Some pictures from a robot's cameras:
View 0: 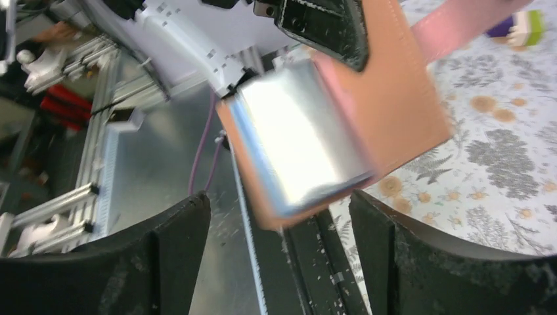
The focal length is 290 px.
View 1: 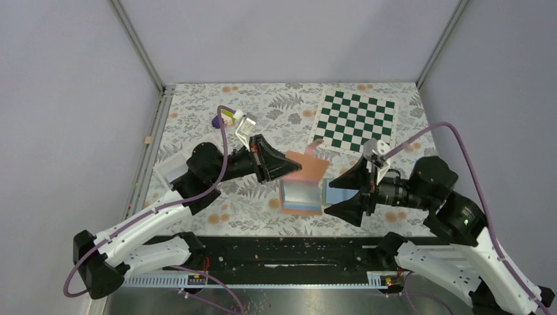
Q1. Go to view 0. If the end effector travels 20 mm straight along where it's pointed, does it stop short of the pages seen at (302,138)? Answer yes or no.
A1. Yes

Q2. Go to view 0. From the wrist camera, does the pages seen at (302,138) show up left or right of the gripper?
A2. Right

